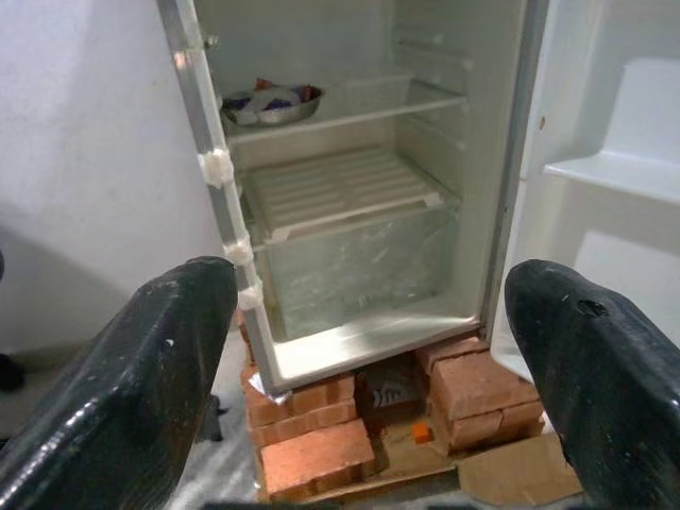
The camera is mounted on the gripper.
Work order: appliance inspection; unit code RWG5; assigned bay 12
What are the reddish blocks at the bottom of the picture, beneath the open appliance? Bricks
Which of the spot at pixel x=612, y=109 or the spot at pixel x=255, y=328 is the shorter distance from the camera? the spot at pixel x=612, y=109
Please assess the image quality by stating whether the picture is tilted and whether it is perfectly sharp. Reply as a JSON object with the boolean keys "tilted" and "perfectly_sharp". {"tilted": true, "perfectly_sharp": false}
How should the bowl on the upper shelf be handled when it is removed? Grip the bowl securely by its rim and keep it level so that its contents do not spill.
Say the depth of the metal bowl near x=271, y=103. 0.614 m
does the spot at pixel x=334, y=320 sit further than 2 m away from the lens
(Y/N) N
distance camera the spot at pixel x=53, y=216 0.908 m
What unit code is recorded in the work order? RWG5
